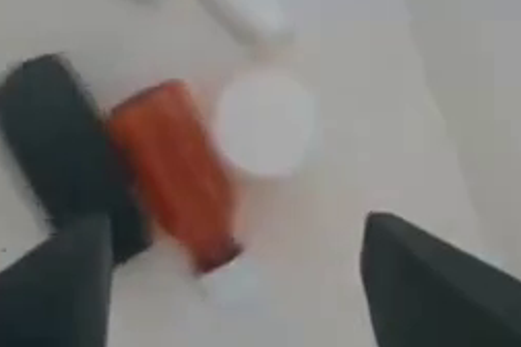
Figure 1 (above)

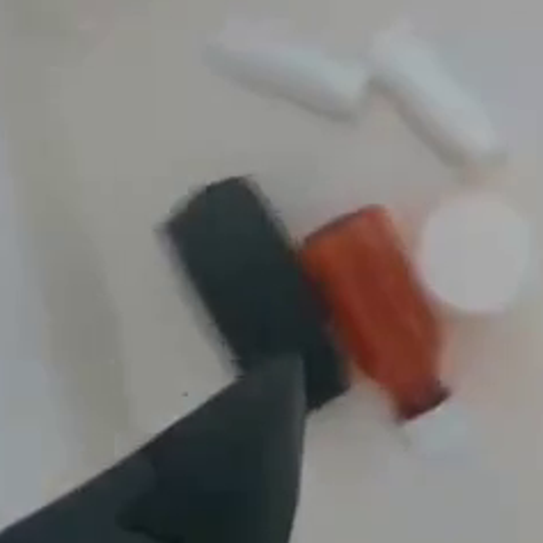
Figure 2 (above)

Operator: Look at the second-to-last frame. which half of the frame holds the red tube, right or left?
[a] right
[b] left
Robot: b
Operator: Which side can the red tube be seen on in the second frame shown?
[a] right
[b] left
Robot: a
